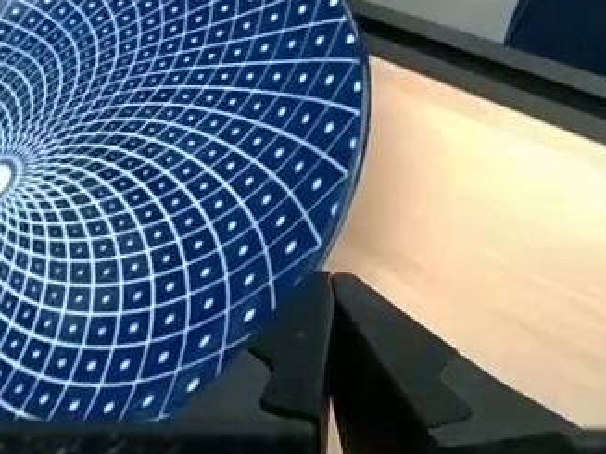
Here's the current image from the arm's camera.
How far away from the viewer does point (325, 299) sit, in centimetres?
Roughly 9.3 cm.
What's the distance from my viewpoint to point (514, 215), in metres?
Roughly 0.126 m.
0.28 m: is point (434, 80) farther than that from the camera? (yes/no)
No.
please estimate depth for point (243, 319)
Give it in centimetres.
Roughly 11.9 cm.
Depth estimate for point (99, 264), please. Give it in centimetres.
Roughly 14.1 cm.
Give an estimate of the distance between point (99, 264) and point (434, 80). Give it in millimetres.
Roughly 94 mm.
